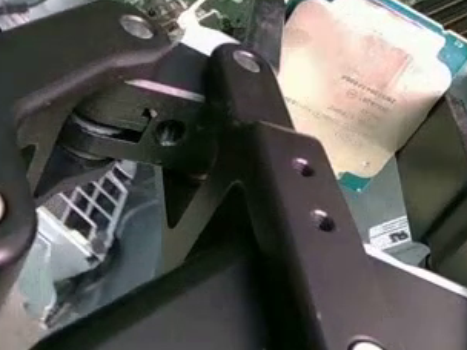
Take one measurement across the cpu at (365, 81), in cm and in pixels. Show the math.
Actual size ≈ 4.1 cm
Edges: (286, 20), (418, 122)
Size in the image = √((418 − 286)² + (122 − 20)²) = 167 px
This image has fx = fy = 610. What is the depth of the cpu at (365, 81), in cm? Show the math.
Distance = focal length × actual size / size in the image = 610 × 4.1 / 167 = 15.0 cm
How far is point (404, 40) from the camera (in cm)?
13.9
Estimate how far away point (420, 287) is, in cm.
8.7
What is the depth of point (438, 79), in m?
0.145
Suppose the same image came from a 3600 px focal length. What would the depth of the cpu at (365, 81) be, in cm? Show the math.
Distance = focal length × actual size / size in the image = 3600 × 4.1 / 167 = 88.4 cm
